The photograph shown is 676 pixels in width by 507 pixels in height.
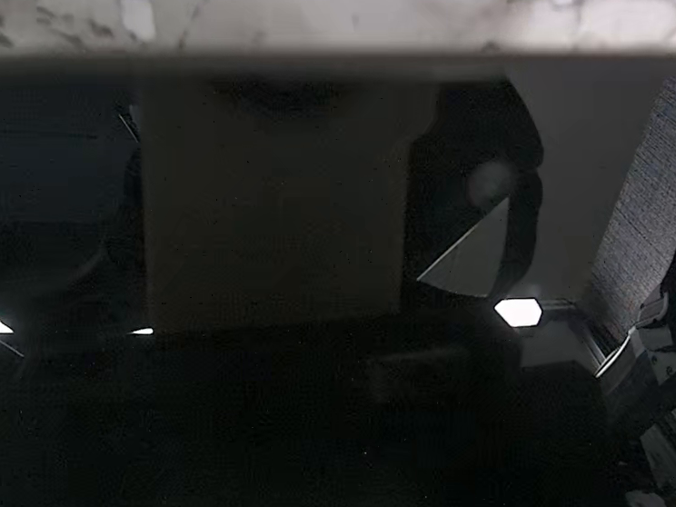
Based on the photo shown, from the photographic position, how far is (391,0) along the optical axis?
0.298ft

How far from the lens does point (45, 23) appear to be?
90 millimetres

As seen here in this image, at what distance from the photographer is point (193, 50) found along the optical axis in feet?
0.299

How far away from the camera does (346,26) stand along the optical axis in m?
0.091
